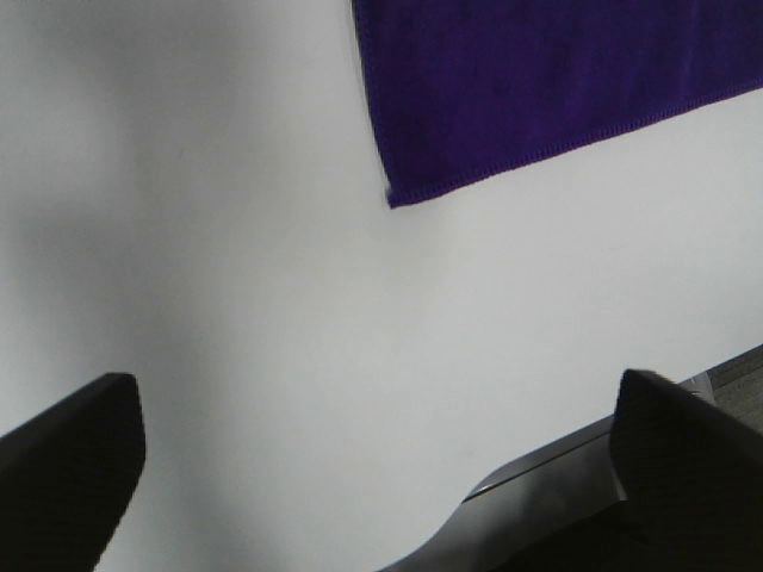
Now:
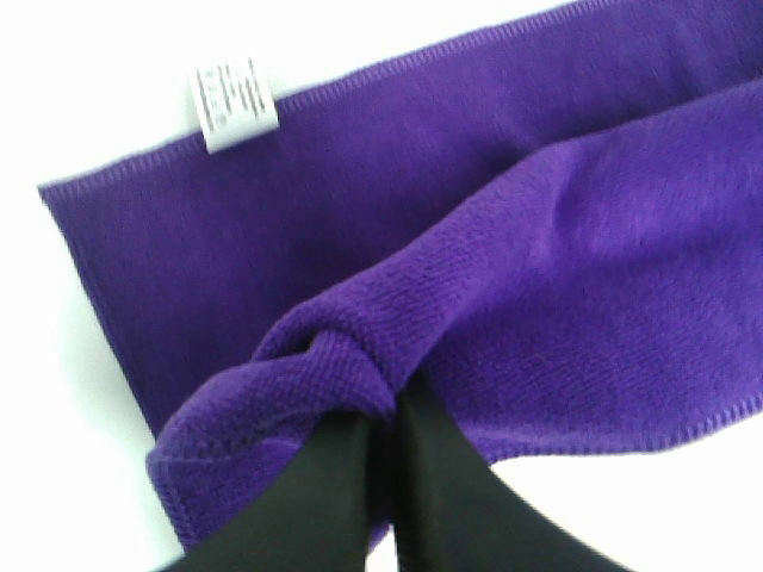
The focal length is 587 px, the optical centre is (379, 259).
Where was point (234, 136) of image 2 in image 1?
out of view
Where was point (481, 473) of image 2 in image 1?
on the gripper
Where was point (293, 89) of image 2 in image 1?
out of view
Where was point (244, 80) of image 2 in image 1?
out of view
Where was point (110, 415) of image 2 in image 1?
out of view
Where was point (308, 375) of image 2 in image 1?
moved
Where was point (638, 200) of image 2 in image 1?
out of view
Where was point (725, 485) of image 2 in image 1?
out of view
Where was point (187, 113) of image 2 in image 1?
out of view
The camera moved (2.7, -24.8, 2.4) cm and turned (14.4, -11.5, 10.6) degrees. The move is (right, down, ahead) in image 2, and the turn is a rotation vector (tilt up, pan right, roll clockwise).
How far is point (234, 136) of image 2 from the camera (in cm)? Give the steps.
In image 1: out of view, so can't triangulate
Estimated depth ~ 19.9 cm
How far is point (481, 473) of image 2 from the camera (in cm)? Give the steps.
In image 1: it moves with the camera, so can't triangulate
Estimated depth ~ 8.1 cm
